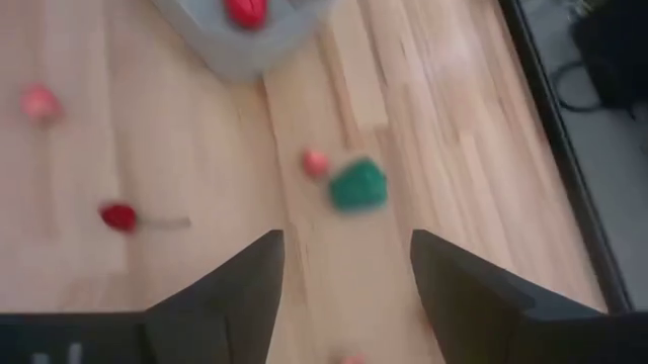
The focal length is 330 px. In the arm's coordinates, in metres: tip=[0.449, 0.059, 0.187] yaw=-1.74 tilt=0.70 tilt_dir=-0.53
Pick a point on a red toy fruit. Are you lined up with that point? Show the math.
Red toy fruit: at (316, 165)
Where the gripper would land if it went straight down: (268, 265)
Offset right in the picture ≈ 0.038 m
Offset up in the picture ≈ 0.092 m
Picture right, in the arm's axes = (cos(yaw), sin(yaw)) = (cos(-1.74), sin(-1.74)) = (-0.168, -0.986)
Picture up, in the arm's axes = (-sin(yaw), cos(yaw)) = (0.986, -0.168)
Move = offset right × picture right + offset up × picture up = 0.038 × (-0.168, -0.986) + 0.092 × (0.986, -0.168) = (0.084, -0.053) m
Goal = tip + move = (0.449, 0.059) + (0.084, -0.053) = (0.533, 0.006) m
Length of the move = √(0.084² + (-0.053)²) = 0.099 m
Lined up (within 0.02 m)? 0.099 ≥ 0.02, so no
